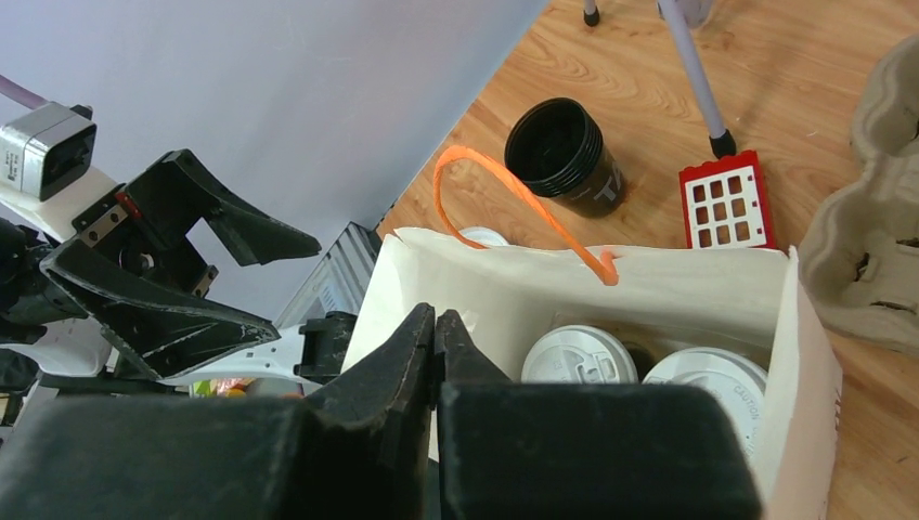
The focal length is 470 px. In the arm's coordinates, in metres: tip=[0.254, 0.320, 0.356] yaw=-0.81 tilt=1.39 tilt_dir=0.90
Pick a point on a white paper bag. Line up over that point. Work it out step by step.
White paper bag: pixel (697, 298)
Where the gripper would land: (707, 421)
Error right in the image ~ 0.048 m (measured parallel to the ground, though from here the point appears left of the landing spot)
Error up in the image ~ 0.040 m
Image right, in the arm's axes = (cos(yaw), sin(yaw)) = (cos(-0.81), sin(-0.81)) = (0.689, -0.724)
Image up, in the arm's axes = (-sin(yaw), cos(yaw)) = (0.724, 0.689)
Move = error right * image right + error up * image up = 0.048 * (0.689, -0.724) + 0.040 * (0.724, 0.689) = (0.062, -0.007) m
New position = tip + move = (0.254, 0.320) + (0.062, -0.007) = (0.316, 0.313) m
Distance to move = sqrt(0.062**2 + (-0.007)**2) = 0.062 m
Lined up already (within 0.02 m)? 0.062 >= 0.02, so no
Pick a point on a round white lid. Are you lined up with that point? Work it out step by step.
Round white lid: pixel (579, 354)
Where the gripper would land: (707, 421)
Error right in the image ~ -0.052 m
Error up in the image ~ 0.041 m
Image right, in the arm's axes = (cos(yaw), sin(yaw)) = (cos(-0.81), sin(-0.81)) = (0.689, -0.724)
Image up, in the arm's axes = (-sin(yaw), cos(yaw)) = (0.724, 0.689)
Move = error right * image right + error up * image up = -0.052 * (0.689, -0.724) + 0.041 * (0.724, 0.689) = (-0.006, 0.066) m
New position = tip + move = (0.254, 0.320) + (-0.006, 0.066) = (0.248, 0.386) m
Distance to move = sqrt((-0.006)**2 + 0.066**2) = 0.066 m
Lined up (within 0.02 m)? 0.066 >= 0.02, so no
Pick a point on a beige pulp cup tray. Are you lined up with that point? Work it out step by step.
Beige pulp cup tray: pixel (859, 246)
Where the gripper would land: (707, 421)
Error right in the image ~ 0.133 m
Error up in the image ~ 0.099 m
Image right, in the arm's axes = (cos(yaw), sin(yaw)) = (cos(-0.81), sin(-0.81)) = (0.689, -0.724)
Image up, in the arm's axes = (-sin(yaw), cos(yaw)) = (0.724, 0.689)
Move = error right * image right + error up * image up = 0.133 * (0.689, -0.724) + 0.099 * (0.724, 0.689) = (0.163, -0.028) m
New position = tip + move = (0.254, 0.320) + (0.163, -0.028) = (0.417, 0.292) m
Distance to move = sqrt(0.163**2 + (-0.028)**2) = 0.165 m
Lined up (within 0.02 m)? 0.165 >= 0.02, so no
